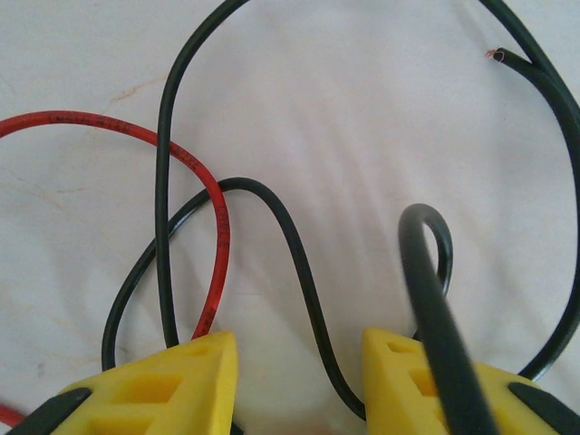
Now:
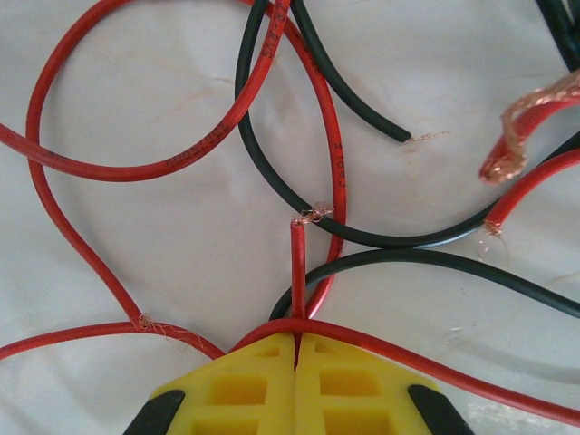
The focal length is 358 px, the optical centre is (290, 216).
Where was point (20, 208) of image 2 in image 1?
out of view
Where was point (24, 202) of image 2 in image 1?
out of view
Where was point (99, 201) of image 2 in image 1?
out of view
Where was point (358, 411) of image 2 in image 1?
on the gripper
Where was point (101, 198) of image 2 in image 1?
out of view
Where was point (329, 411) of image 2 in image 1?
on the gripper
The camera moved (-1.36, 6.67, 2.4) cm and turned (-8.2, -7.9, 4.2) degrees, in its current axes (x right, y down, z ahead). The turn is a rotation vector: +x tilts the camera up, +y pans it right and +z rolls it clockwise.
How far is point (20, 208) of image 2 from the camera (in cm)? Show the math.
Same point in image 1: out of view, so can't triangulate
Depth ≈ 11.2 cm
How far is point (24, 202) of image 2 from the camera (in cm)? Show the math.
Same point in image 1: out of view, so can't triangulate
Depth ≈ 11.2 cm
